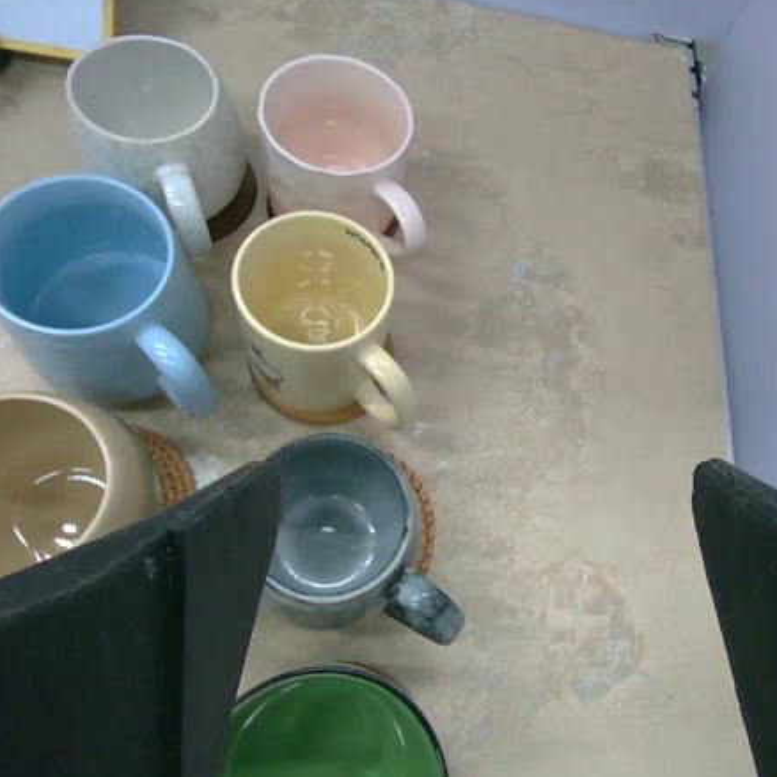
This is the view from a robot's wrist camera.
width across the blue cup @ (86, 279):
8.9 cm
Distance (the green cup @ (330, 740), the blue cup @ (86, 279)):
30.6 cm
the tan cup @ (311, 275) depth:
41.1 cm
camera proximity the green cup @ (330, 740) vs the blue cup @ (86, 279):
the green cup
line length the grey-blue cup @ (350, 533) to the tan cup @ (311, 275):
15.2 cm
